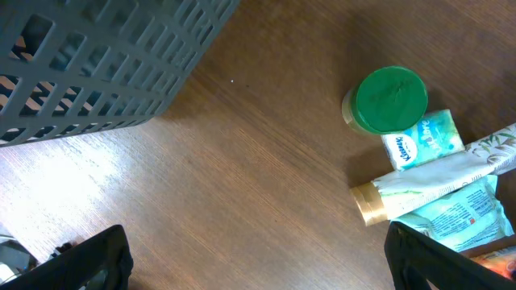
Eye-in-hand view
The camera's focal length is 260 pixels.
Operator: If the mint pouch seen at (429, 141) were removed, would the number of items to the left of the gripper, from the camera's view, go down?
Robot: No
Operator: Should a person facing the camera turn right to look at the green jar seen at (384, 105)?
Robot: No
